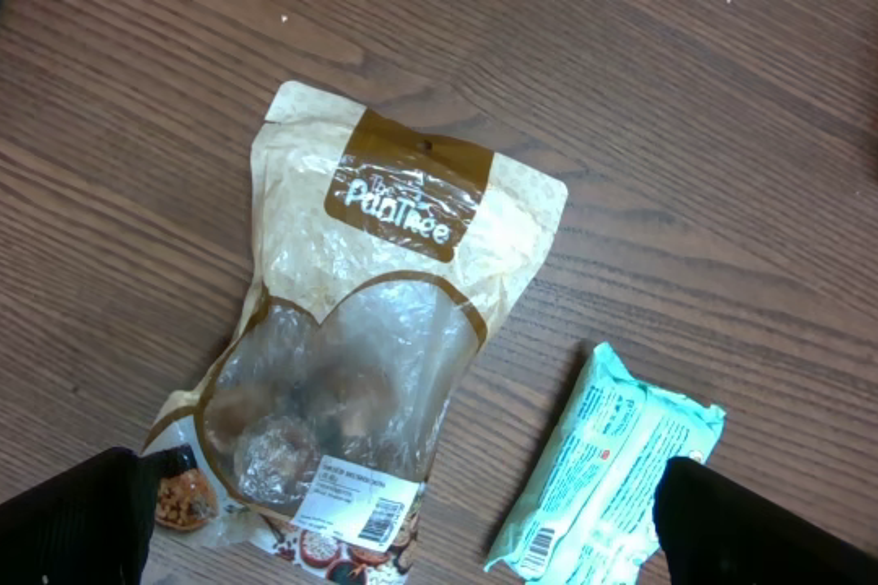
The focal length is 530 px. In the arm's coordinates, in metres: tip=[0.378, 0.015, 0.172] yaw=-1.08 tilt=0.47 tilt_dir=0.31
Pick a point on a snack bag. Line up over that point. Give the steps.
Snack bag: pixel (366, 325)
Spot straight below the gripper: (368, 369)
Offset right in the picture ≈ -0.001 m
Offset up in the picture ≈ 0.020 m
Picture right, in the arm's axes = (cos(yaw), sin(yaw)) = (cos(-1.08), sin(-1.08)) = (0.471, -0.882)
Picture up, in the arm's axes = (-sin(yaw), cos(yaw)) = (0.882, 0.471)
Move = offset right × picture right + offset up × picture up = -0.001 × (0.471, -0.882) + 0.020 × (0.882, 0.471) = (0.017, 0.010) m
Goal = tip + move = (0.378, 0.015) + (0.017, 0.010) = (0.395, 0.025) m
Distance to move = √(0.017² + 0.010²) = 0.01972 m
Lined up before moving (within 0.02 m)? 0.01972 < 0.02, so yes
